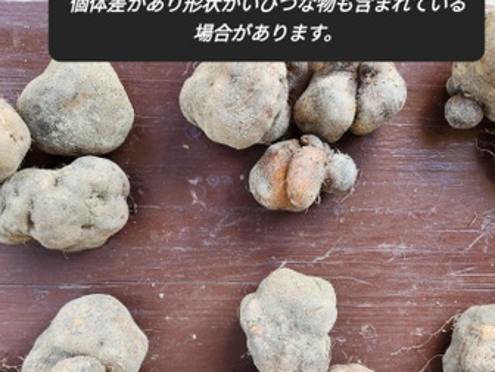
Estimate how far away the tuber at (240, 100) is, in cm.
46.3
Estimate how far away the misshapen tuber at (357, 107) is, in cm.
46.6
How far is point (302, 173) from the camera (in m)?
0.424
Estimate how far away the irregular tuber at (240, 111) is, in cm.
46.3
